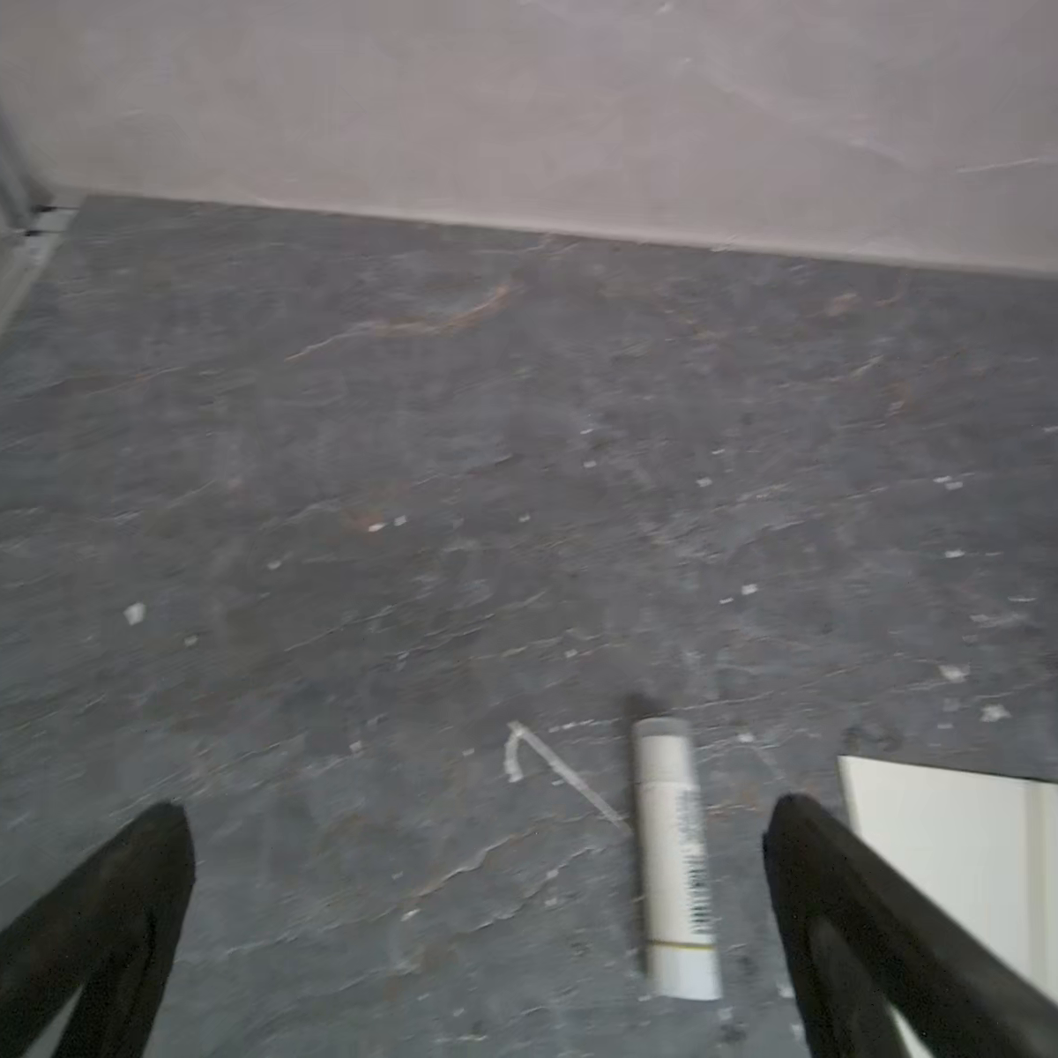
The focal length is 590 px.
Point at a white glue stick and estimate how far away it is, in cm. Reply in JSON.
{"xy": [673, 853], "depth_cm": 25.0}
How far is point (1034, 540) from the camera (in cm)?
36.6
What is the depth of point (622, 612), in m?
0.324
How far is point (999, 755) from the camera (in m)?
0.299
